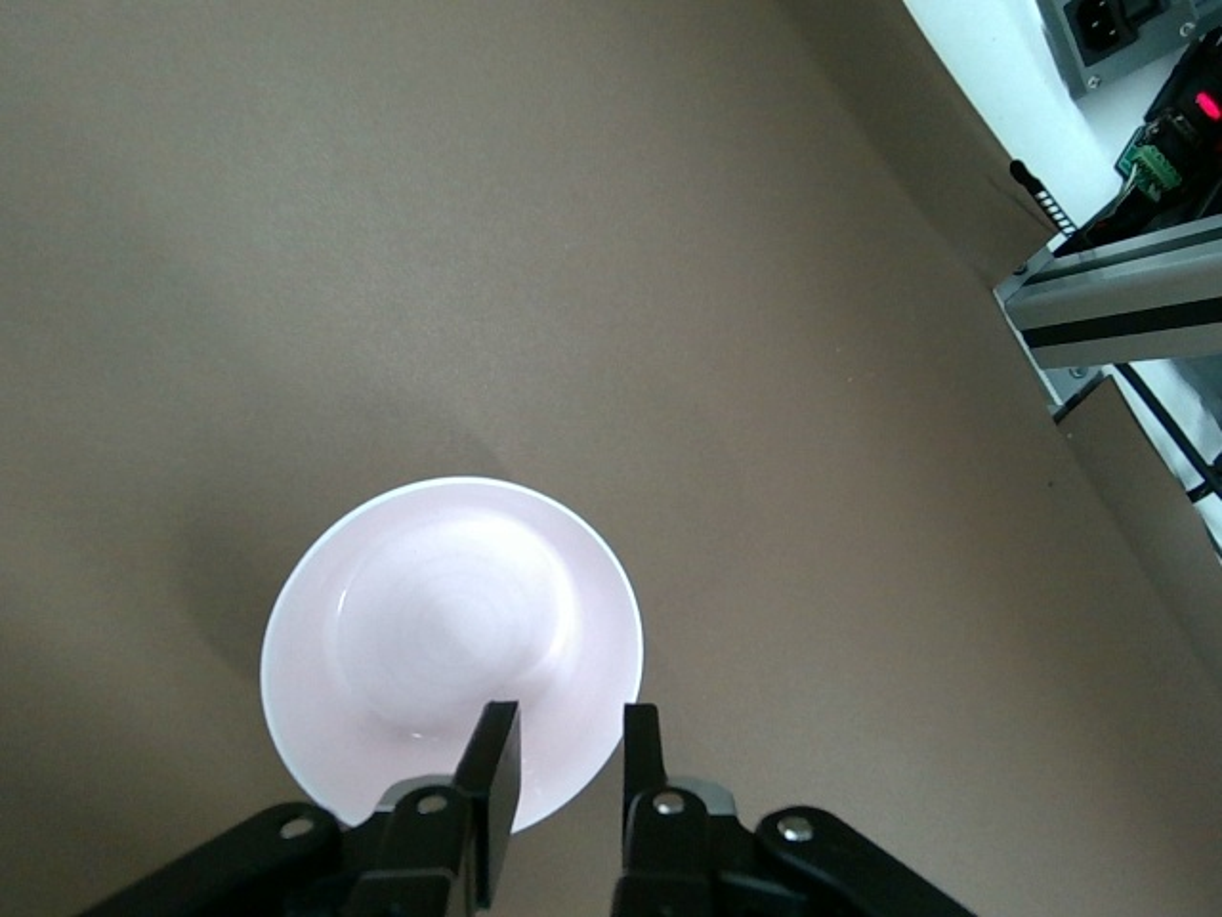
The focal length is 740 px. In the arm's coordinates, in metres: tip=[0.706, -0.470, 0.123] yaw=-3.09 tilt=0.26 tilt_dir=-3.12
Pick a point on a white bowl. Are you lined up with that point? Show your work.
White bowl: at (461, 593)
Where the gripper would land: (506, 601)
Gap right in the image ≈ -0.017 m
Gap up in the image ≈ 0.005 m
Image right, in the arm's axes = (cos(yaw), sin(yaw)) = (cos(-3.09), sin(-3.09)) = (-0.999, -0.052)
Image up, in the arm's axes = (-sin(yaw), cos(yaw)) = (0.052, -0.999)
Move = gap right * image right + gap up * image up = -0.017 * (-0.999, -0.052) + 0.005 * (0.052, -0.999) = (0.017, -0.004) m
Target = tip + move = (0.706, -0.470) + (0.017, -0.004) = (0.723, -0.474) m
Length of the move = sqrt(0.017^2 + (-0.004)^2) = 0.017 m
Lined up (within 0.02 m)? 0.017 < 0.02, so yes
